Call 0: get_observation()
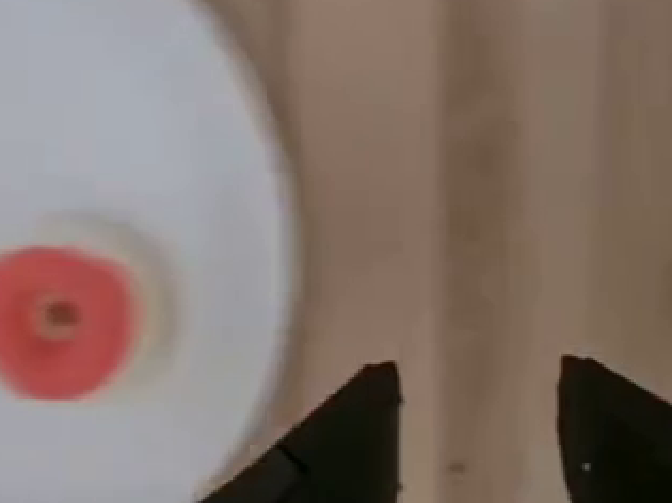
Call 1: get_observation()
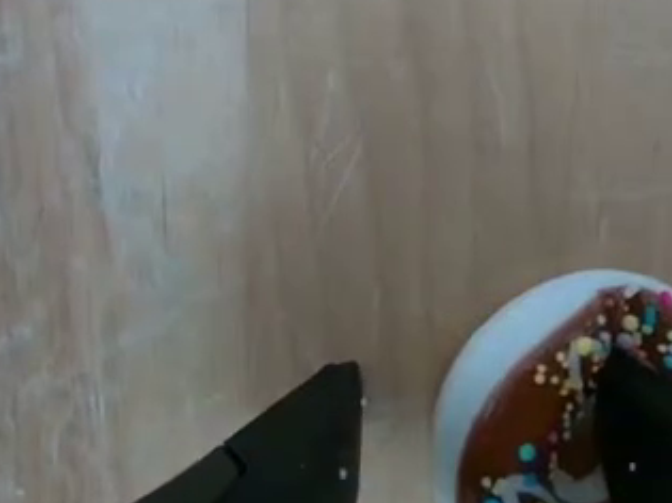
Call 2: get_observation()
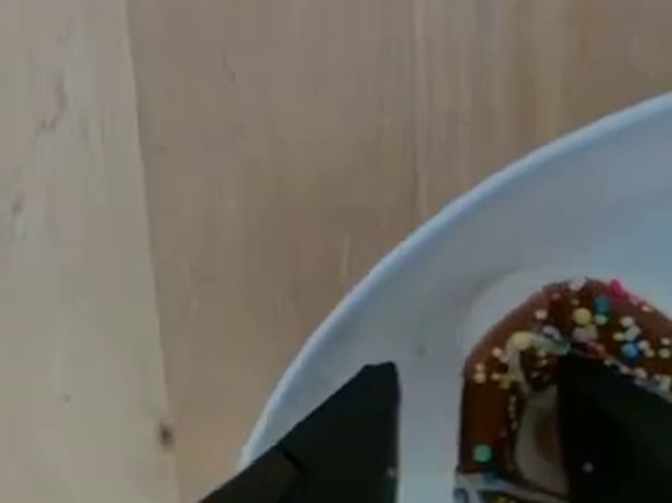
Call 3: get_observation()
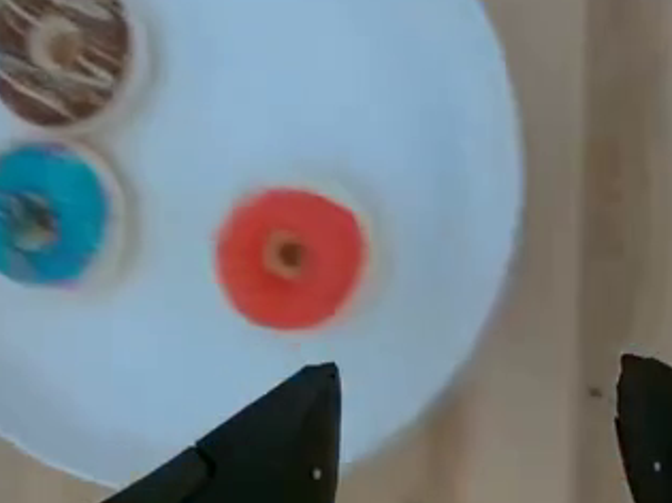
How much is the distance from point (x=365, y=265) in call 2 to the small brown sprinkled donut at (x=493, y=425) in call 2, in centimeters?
My estimate is 3.5 cm.
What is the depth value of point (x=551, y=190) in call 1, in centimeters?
It's 9.8 cm away.
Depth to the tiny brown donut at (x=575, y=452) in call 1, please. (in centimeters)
Roughly 9.2 cm.
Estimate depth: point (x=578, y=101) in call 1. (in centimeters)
I'd say 9.5 cm.
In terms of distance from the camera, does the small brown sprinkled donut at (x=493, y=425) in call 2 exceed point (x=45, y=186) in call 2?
No
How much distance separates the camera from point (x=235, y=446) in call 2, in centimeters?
Somewhere near 13.5 cm.
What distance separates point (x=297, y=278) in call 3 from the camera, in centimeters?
Its depth is about 20.5 cm.
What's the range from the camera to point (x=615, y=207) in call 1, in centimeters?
9.8 cm or so.
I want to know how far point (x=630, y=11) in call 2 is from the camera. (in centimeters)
Estimated at 9.9 cm.
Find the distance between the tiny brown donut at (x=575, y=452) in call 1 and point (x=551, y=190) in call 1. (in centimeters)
Estimated: 3.7 cm.
